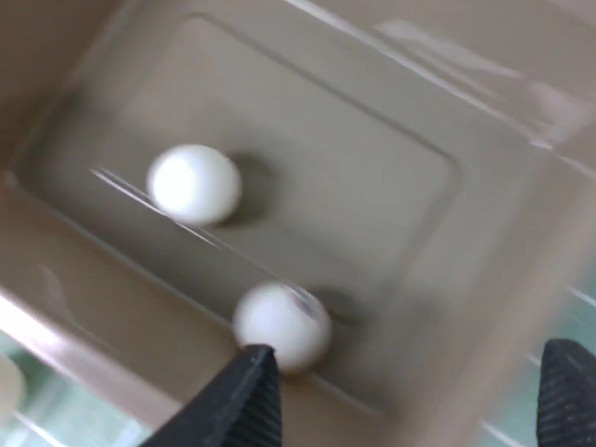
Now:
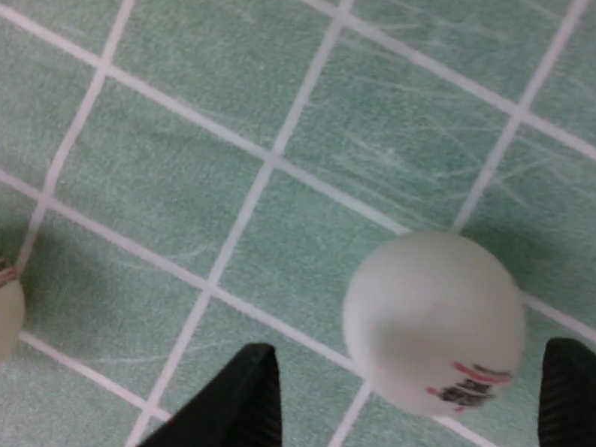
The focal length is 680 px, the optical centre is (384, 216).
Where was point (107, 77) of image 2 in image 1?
out of view
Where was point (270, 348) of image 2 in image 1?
on the gripper
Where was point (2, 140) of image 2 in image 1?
out of view
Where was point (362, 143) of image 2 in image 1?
out of view
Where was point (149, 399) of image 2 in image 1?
out of view
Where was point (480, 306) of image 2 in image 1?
out of view
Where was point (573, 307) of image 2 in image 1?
out of view
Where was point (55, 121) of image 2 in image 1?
out of view
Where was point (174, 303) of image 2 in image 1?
out of view
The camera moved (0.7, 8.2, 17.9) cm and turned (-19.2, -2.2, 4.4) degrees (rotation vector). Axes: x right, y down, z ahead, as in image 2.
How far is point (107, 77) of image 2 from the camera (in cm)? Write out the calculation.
In image 1: out of view, so can't triangulate
Depth: about 17.4 cm
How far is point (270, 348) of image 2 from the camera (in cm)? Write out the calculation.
In image 1: it moves with the camera, so can't triangulate
Depth: about 11.4 cm
